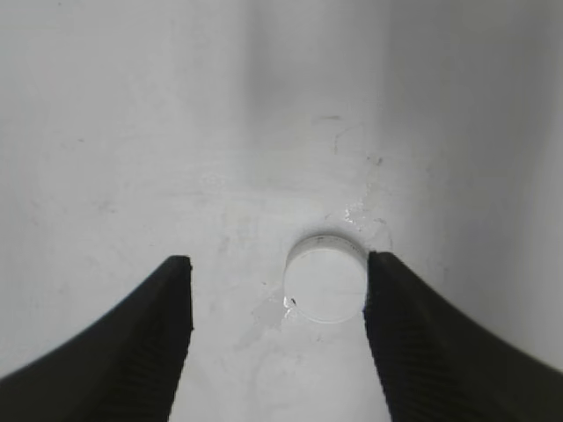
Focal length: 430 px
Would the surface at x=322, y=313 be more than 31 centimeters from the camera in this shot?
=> nope
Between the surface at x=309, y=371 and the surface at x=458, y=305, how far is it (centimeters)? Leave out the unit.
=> 7.7
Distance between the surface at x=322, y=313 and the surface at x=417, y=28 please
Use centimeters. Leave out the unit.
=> 12.1
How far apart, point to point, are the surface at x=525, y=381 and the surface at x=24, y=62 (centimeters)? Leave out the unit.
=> 20.8
